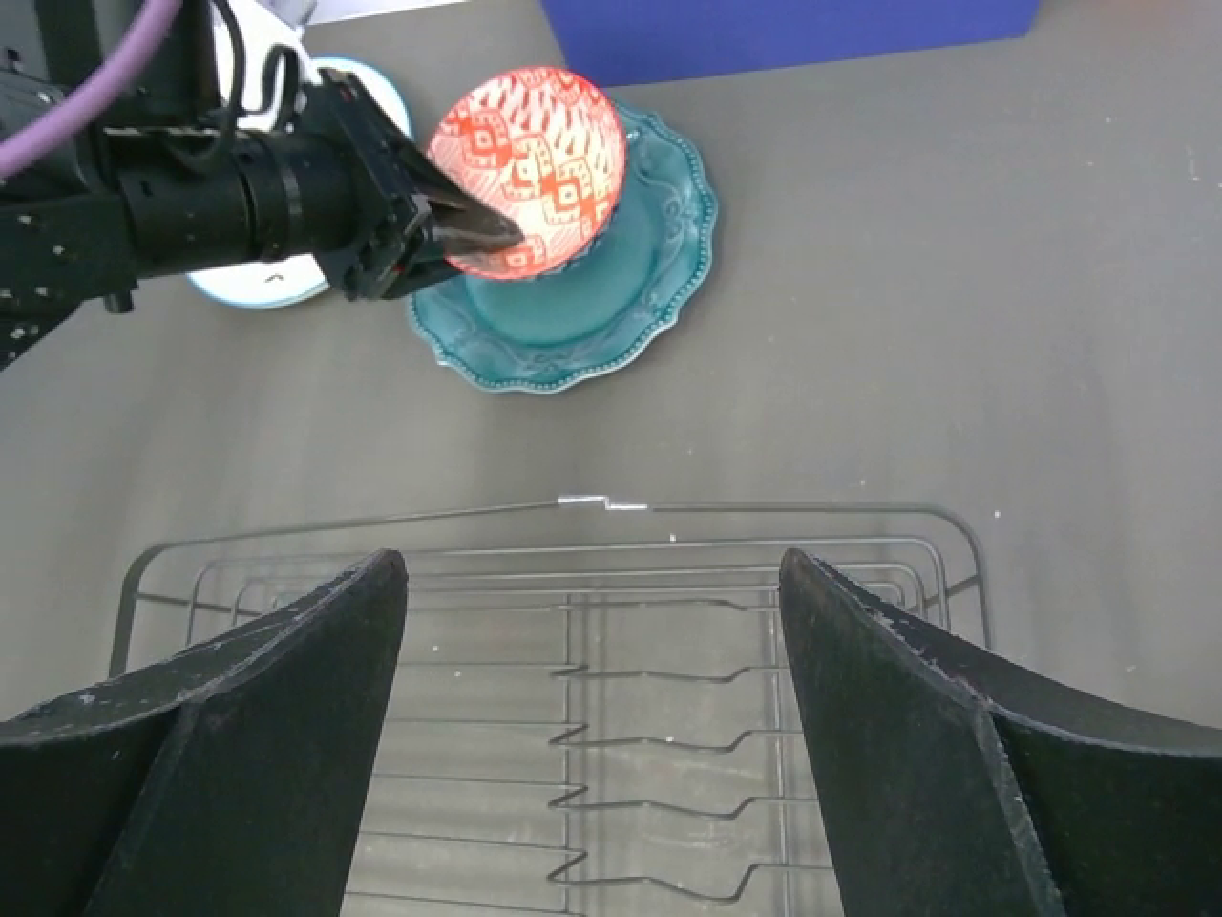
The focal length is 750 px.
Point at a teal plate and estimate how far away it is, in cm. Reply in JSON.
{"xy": [548, 333], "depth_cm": 46.5}
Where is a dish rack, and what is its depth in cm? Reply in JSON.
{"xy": [592, 753], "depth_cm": 40.5}
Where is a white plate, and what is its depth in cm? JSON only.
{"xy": [260, 285], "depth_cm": 53.7}
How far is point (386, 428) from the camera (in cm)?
49.1
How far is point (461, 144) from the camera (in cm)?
41.1
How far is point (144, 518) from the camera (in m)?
0.530
